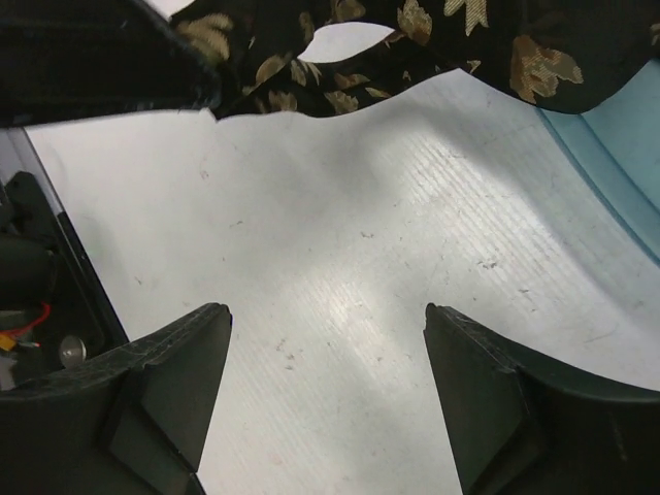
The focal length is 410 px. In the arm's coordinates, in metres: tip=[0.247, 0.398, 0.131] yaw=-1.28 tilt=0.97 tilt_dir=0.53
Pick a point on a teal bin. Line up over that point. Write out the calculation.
Teal bin: at (626, 150)
Where the gripper would land: (384, 286)
Offset right in the image ≈ 0.140 m
Offset up in the image ≈ 0.079 m
Image right, in the arm's axes = (cos(yaw), sin(yaw)) = (cos(-1.28), sin(-1.28)) = (0.287, -0.958)
Image up, in the arm's axes = (-sin(yaw), cos(yaw)) = (0.958, 0.287)
Move = offset right × image right + offset up × image up = 0.140 × (0.287, -0.958) + 0.079 × (0.958, 0.287) = (0.116, -0.111) m
Target = tip + move = (0.247, 0.398) + (0.116, -0.111) = (0.363, 0.287) m
Distance to move = √(0.116² + (-0.111)²) = 0.161 m
Lined up to begin with (within 0.02 m)? 0.161 ≥ 0.02, so no
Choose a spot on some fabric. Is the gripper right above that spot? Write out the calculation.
Fabric: at (560, 56)
Where the gripper would land: (384, 286)
Offset right in the image ≈ 0.088 m
Offset up in the image ≈ 0.095 m
Image right, in the arm's axes = (cos(yaw), sin(yaw)) = (cos(-1.28), sin(-1.28)) = (0.287, -0.958)
Image up, in the arm's axes = (-sin(yaw), cos(yaw)) = (0.958, 0.287)
Move = offset right × image right + offset up × image up = 0.088 × (0.287, -0.958) + 0.095 × (0.958, 0.287) = (0.116, -0.057) m
Target = tip + move = (0.247, 0.398) + (0.116, -0.057) = (0.363, 0.341) m
Distance to move = √(0.116² + (-0.057)²) = 0.129 m
Lined up (within 0.02 m)? 0.129 ≥ 0.02, so no
